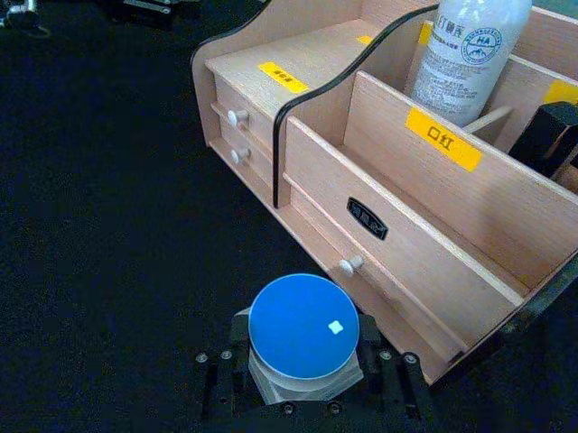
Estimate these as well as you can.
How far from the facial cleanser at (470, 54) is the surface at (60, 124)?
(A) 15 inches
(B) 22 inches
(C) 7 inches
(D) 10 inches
A
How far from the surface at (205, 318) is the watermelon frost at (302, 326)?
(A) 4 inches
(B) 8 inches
A
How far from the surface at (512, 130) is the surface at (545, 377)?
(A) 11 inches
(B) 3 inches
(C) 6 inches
C
